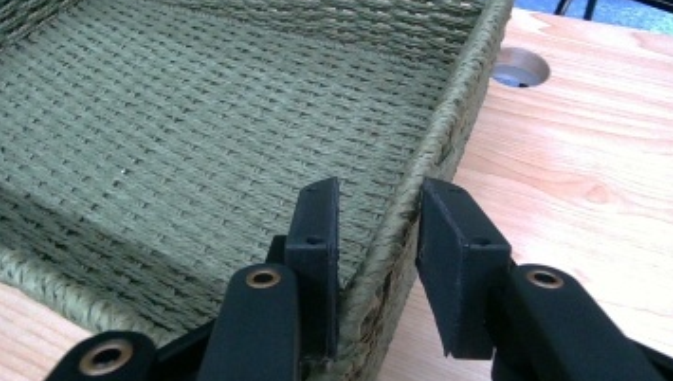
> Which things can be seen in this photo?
A green woven basket, a light wood-grain tabletop with a round hole, black gripper fingers and a bit of blue floor are in view.
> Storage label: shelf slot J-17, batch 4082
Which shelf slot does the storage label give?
J-17
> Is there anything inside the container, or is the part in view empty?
The part of the container in view is empty.
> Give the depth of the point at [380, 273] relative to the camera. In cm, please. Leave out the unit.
8.8
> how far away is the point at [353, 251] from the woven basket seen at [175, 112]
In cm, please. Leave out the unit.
16.0
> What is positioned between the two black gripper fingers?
The rim and side of the woven basket
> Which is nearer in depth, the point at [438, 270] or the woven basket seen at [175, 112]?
point at [438, 270]
